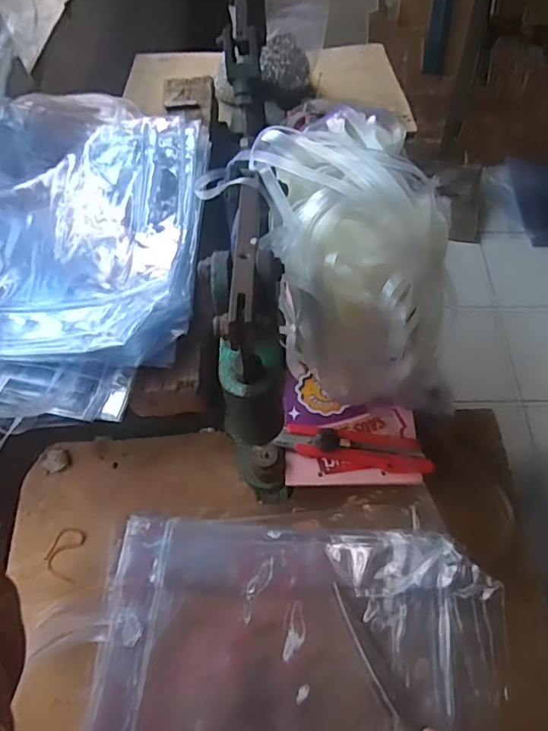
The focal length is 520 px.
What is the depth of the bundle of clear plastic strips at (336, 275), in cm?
45.0
